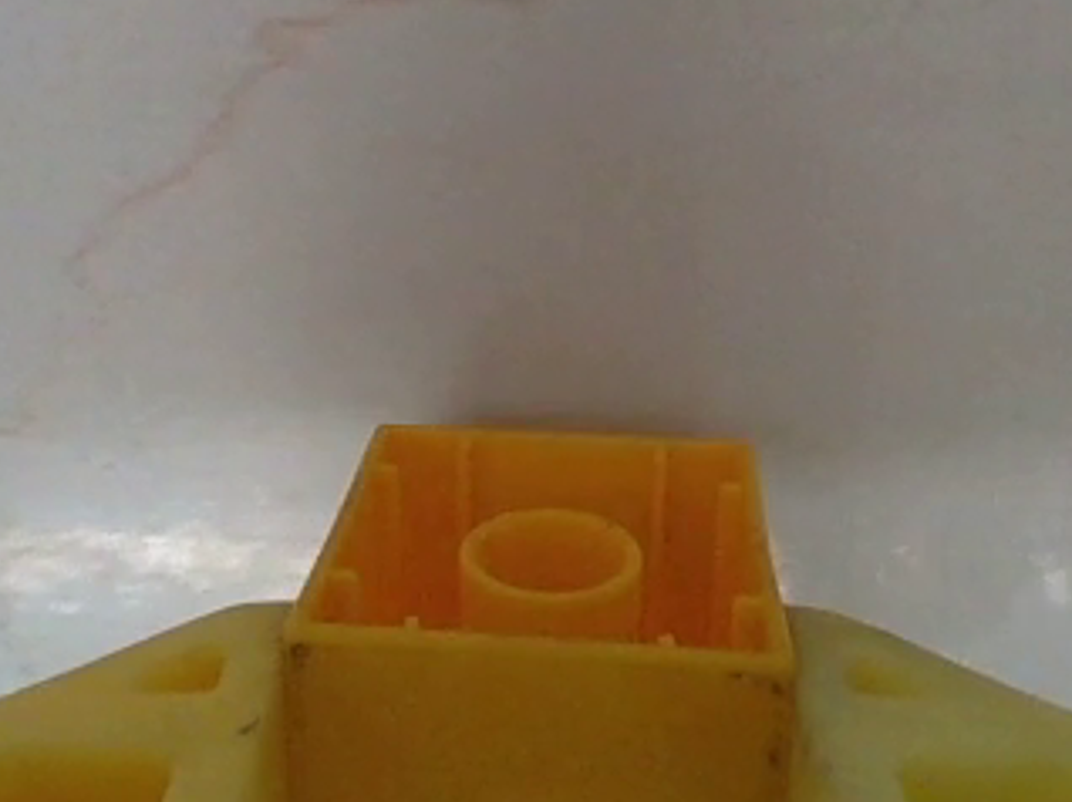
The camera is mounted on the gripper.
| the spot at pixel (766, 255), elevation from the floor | 0 mm. |
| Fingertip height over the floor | 28 mm. |
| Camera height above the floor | 111 mm. |
